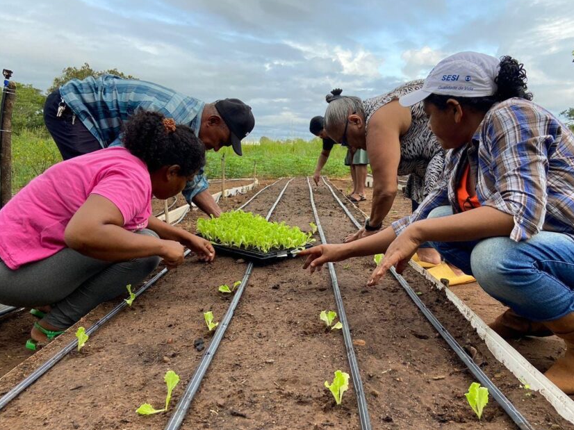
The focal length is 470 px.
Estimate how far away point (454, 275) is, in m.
3.289
